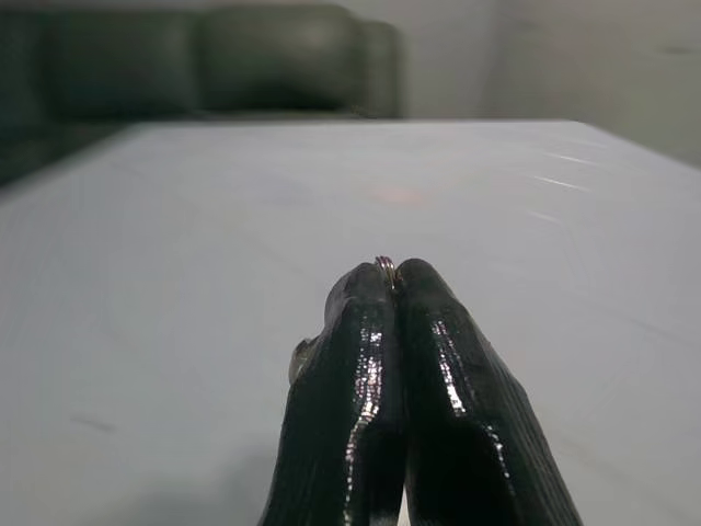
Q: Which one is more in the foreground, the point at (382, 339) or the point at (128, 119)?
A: point at (382, 339)
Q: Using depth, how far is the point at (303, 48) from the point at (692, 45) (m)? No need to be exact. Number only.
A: 0.74
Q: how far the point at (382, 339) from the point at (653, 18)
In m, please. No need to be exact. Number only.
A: 1.19
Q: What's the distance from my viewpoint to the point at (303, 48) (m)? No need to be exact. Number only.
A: 0.86
